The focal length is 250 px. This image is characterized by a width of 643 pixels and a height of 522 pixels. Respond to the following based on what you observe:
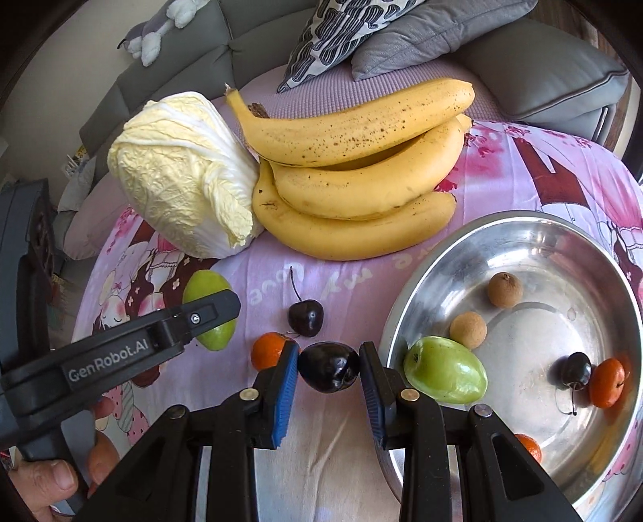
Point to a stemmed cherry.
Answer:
[305,317]

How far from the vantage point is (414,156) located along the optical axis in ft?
0.497

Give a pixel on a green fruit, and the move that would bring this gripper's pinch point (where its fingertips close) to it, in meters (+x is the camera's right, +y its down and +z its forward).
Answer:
[445, 370], offset (0.065, 0.012, -0.010)

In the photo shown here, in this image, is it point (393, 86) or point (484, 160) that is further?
point (393, 86)

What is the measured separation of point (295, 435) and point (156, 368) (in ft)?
0.605

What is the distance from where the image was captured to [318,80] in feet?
1.199

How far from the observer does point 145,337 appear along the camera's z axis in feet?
0.224

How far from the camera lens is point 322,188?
163mm

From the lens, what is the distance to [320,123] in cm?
13.8

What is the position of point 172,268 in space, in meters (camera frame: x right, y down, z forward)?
(-0.200, -0.019, 0.276)

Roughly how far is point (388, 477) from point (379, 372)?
77 millimetres

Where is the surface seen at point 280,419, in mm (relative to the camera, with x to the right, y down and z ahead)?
(-16, 47, 76)

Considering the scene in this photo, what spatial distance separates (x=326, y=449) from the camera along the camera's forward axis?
14.7 centimetres

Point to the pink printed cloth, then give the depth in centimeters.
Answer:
(523, 169), 18.3 centimeters

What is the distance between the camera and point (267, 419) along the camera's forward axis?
0.238 ft

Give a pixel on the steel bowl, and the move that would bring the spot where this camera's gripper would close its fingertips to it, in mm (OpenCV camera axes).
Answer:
(535, 225), offset (156, -80, 3)

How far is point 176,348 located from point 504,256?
212 millimetres

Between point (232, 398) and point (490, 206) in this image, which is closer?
point (232, 398)

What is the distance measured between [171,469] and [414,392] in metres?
0.084

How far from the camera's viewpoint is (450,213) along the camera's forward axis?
0.601 feet

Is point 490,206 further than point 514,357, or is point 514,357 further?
point 490,206
